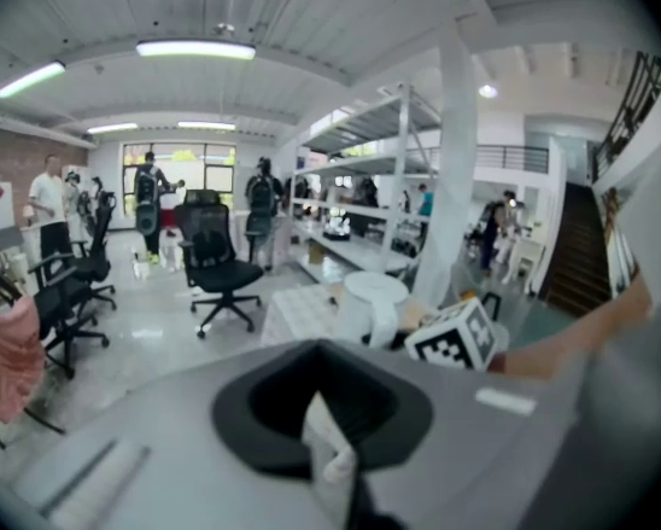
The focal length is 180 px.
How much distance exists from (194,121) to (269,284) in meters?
3.683

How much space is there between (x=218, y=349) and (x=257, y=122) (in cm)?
483.1

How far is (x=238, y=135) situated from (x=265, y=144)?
0.846 metres

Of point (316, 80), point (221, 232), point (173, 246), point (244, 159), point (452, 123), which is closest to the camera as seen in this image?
point (452, 123)

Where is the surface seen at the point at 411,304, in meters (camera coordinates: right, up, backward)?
(0.384, -0.190, -0.828)

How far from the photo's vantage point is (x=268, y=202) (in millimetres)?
2006

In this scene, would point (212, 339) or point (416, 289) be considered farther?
point (416, 289)

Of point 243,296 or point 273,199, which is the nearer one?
point 243,296

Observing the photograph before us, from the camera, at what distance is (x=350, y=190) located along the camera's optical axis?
7.397 ft

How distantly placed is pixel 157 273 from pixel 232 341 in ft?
5.649

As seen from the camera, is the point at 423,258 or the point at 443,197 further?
the point at 423,258

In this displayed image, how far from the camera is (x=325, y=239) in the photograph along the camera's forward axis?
1912 mm

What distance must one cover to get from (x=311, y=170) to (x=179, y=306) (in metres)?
2.090

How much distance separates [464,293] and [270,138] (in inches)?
228.79

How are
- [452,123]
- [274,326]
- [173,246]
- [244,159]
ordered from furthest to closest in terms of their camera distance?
[244,159], [173,246], [452,123], [274,326]

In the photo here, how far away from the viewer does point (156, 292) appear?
1491mm

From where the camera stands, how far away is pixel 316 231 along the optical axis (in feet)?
7.383

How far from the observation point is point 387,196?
231.51 inches

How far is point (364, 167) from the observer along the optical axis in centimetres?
161.1

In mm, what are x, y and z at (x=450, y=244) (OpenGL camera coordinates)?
(945, 146, -1304)

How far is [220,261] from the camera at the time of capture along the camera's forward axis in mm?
1510

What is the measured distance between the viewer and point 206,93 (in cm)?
191.1

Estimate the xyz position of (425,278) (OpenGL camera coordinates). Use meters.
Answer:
(0.791, -0.118, -1.452)
